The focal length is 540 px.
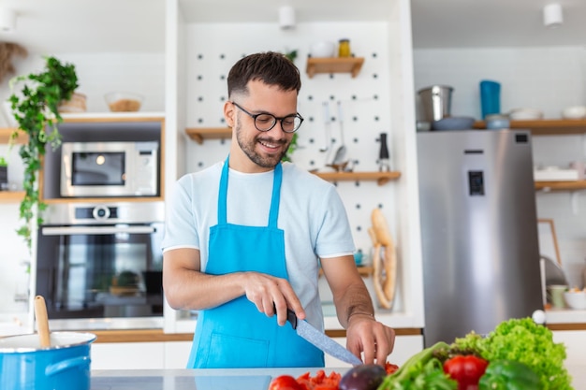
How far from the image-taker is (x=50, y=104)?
2.85 metres

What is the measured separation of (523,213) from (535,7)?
1.25m

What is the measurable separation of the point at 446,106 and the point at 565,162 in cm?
105

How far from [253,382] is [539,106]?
3266mm

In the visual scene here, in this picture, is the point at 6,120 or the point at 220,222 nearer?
the point at 220,222

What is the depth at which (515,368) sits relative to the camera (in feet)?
2.34

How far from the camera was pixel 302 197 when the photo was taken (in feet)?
5.19

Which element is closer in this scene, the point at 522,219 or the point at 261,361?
the point at 261,361

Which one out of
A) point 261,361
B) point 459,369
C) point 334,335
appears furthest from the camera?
point 334,335

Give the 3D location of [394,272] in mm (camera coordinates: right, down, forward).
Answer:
(571, 437, 3008)

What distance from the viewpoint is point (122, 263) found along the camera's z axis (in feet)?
9.23

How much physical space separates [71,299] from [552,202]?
306 centimetres

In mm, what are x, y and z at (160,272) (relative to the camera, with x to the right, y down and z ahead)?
(-699, 410, 2826)

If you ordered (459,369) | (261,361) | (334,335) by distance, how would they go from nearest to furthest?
(459,369) → (261,361) → (334,335)

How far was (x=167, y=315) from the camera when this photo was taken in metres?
2.73

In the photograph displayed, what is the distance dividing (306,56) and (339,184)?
2.73ft

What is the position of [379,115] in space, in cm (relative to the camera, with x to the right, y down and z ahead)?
(54, -49, 331)

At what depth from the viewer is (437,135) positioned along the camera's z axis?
2.97 metres

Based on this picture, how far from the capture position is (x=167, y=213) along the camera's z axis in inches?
112

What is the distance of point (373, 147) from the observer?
330 centimetres

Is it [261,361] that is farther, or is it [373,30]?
[373,30]

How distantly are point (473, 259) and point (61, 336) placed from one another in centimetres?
230

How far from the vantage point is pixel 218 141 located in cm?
330
